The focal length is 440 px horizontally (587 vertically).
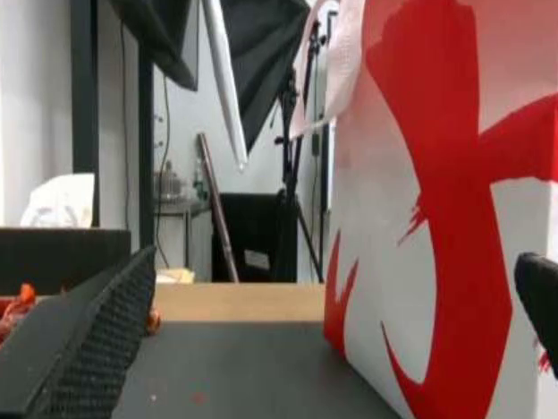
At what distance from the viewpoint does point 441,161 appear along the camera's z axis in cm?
24.1

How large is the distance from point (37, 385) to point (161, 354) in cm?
38.4

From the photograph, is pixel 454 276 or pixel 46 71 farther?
pixel 46 71

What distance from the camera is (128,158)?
124.5 cm

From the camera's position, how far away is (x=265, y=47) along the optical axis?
4.510ft

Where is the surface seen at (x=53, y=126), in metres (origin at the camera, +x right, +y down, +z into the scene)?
(-0.465, -0.127, 0.926)

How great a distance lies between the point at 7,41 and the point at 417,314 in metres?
0.80

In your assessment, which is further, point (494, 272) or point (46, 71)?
point (46, 71)

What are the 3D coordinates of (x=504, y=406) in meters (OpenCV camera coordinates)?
(0.106, 0.069, 0.195)

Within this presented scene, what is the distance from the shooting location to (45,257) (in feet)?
2.21

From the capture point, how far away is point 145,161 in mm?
1355

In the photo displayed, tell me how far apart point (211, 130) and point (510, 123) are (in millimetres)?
2706

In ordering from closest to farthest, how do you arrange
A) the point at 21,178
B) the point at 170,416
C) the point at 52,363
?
1. the point at 52,363
2. the point at 170,416
3. the point at 21,178

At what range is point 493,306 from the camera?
0.20m

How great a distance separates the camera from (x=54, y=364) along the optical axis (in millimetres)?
80

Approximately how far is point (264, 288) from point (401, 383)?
0.47 meters

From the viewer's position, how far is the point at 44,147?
0.90 m

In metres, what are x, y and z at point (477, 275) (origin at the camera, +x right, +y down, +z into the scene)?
(0.101, 0.025, 0.215)

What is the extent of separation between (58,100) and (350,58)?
2.845ft

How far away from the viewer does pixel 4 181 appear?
78.1cm

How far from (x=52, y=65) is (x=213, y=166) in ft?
6.32

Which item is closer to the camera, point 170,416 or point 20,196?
point 170,416

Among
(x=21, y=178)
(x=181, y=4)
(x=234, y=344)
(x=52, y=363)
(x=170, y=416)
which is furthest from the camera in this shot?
(x=181, y=4)
